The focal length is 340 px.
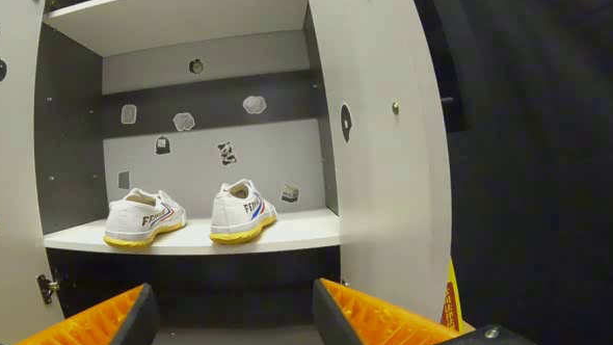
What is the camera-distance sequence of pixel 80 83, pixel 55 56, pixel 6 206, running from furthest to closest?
pixel 80 83 > pixel 55 56 > pixel 6 206

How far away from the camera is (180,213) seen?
552 mm

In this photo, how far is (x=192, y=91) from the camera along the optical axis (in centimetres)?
68.6

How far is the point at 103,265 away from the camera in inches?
23.19

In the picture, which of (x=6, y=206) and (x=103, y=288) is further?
(x=103, y=288)

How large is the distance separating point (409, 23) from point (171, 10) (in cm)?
50.9

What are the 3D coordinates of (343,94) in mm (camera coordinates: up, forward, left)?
(95, 352, -42)

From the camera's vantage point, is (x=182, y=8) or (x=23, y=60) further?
(x=182, y=8)

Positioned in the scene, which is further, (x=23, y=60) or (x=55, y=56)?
(x=55, y=56)

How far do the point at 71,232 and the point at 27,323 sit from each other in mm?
218

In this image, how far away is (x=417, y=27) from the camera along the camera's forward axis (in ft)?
0.591

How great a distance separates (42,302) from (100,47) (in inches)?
24.62

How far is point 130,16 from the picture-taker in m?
0.489

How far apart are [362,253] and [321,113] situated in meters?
0.379

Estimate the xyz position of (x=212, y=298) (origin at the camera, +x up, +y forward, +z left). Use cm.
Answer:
(-29.9, 61.8, 17.5)

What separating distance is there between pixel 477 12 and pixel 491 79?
26.0cm

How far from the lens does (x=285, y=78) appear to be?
2.318 feet

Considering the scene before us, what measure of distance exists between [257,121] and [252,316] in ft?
1.484

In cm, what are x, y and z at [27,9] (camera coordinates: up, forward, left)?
(29.9, 33.7, 44.9)

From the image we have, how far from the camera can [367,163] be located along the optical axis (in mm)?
299

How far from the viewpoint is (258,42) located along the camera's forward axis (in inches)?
27.48

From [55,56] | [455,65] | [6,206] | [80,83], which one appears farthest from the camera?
[455,65]

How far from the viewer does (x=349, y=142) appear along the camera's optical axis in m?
0.351
